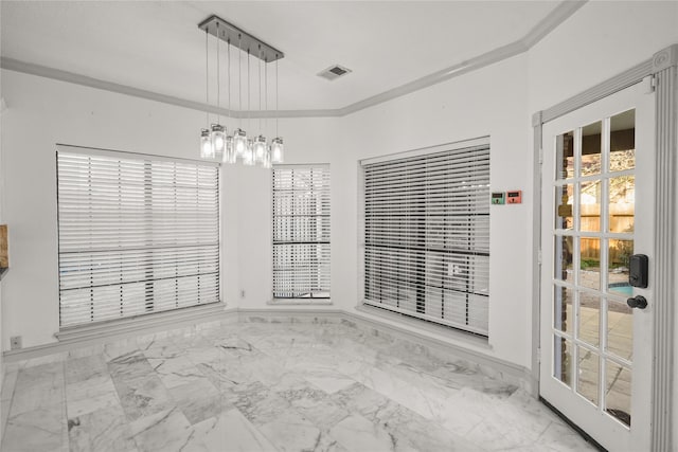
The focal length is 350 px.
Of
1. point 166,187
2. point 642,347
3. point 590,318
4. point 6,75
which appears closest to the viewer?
point 642,347

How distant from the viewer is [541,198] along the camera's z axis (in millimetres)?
2658

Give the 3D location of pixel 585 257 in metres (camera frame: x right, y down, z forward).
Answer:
(1.58, 0.20, 2.25)

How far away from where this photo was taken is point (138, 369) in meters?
3.26

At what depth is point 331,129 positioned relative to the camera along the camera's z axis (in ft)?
15.0

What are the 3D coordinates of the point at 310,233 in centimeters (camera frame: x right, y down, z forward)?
(-37, 10, 469)

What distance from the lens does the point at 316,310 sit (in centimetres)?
463

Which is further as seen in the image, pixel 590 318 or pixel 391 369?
pixel 391 369

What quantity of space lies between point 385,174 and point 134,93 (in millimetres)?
2897

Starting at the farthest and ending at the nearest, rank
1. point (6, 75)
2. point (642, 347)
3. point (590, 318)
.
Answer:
point (6, 75)
point (590, 318)
point (642, 347)

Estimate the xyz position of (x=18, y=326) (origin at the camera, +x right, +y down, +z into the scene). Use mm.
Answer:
(-2924, 918, 3207)

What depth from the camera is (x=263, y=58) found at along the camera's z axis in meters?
3.15

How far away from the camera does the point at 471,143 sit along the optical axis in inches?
129

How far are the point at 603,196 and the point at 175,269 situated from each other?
4.18m

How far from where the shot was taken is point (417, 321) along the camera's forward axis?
12.4 feet

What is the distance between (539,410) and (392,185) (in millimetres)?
2505

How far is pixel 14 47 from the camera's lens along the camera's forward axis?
2.91 m

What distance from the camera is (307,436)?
2.28 meters

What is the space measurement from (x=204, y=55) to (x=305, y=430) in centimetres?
312

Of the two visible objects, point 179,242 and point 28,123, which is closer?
point 28,123

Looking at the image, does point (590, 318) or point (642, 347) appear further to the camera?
point (590, 318)

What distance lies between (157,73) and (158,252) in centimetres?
194

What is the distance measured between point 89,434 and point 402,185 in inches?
134
